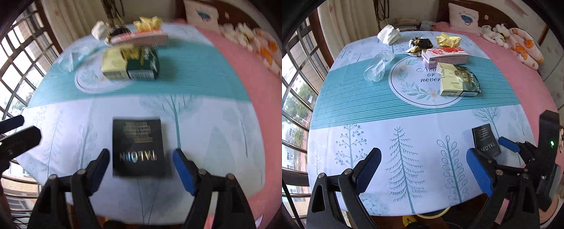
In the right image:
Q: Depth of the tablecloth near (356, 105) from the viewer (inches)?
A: About 8.3 inches
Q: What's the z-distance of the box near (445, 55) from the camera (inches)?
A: About 9.7 inches
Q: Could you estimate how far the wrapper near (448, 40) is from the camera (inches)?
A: About 10.2 inches
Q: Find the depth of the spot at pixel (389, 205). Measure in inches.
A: About 5.3 inches
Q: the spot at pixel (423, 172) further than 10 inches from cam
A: No
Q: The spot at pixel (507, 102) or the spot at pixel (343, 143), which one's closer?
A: The spot at pixel (343, 143)
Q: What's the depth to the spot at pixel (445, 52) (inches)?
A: About 10.0 inches
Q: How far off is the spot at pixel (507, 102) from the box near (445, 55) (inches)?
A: About 8.9 inches
